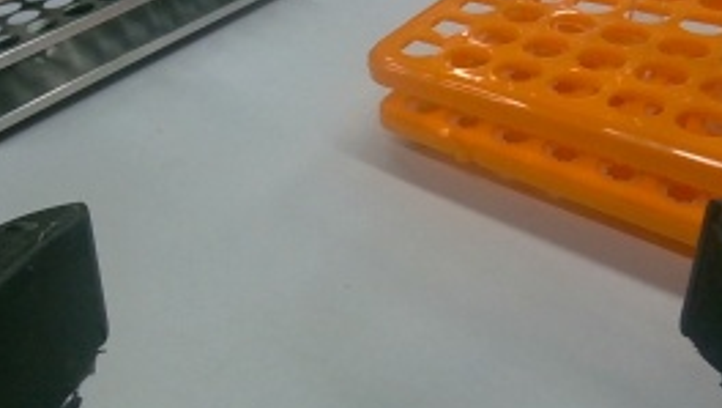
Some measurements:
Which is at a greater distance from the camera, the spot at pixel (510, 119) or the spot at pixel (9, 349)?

the spot at pixel (510, 119)

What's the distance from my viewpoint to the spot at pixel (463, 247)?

22.9 cm

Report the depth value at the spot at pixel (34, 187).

28.7 cm

